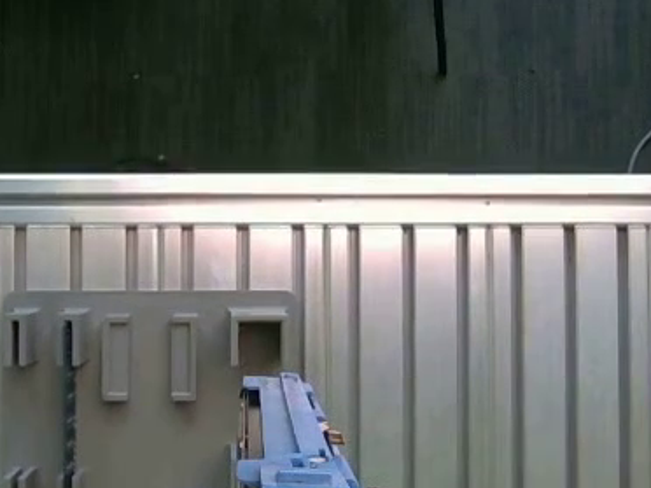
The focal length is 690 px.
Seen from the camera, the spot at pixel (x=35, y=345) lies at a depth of 45.9 cm.
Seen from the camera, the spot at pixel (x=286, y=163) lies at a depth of 130.7 cm.
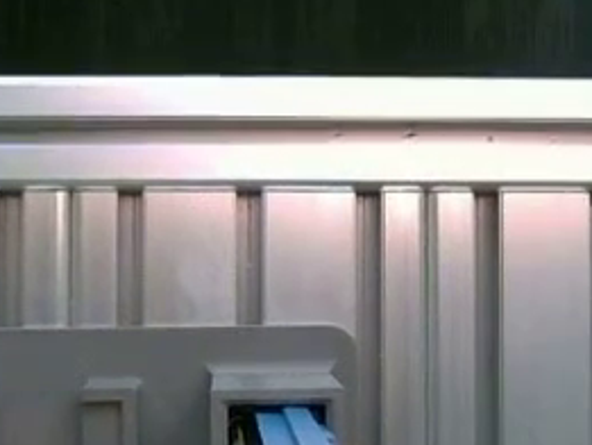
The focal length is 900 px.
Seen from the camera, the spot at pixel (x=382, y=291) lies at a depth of 30.1 cm.
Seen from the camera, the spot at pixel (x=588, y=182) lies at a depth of 30.8 cm.
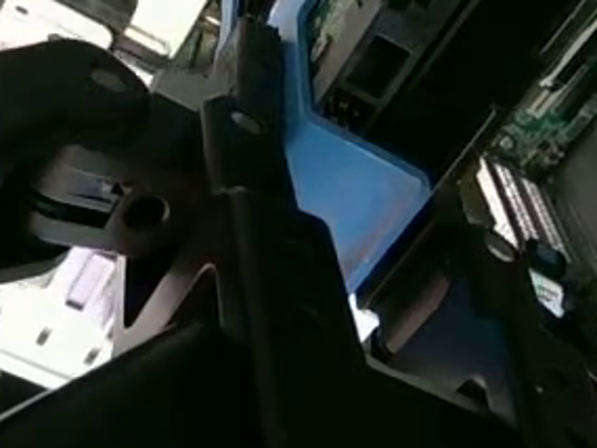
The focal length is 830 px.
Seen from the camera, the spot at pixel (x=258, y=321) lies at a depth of 8.0 cm.
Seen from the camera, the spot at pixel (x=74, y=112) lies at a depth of 9.8 cm.
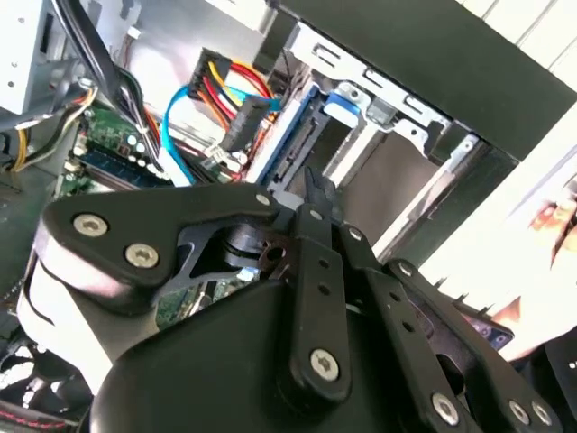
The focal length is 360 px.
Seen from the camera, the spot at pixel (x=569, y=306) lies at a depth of 38.8 cm.
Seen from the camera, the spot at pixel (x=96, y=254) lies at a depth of 6.6 cm.
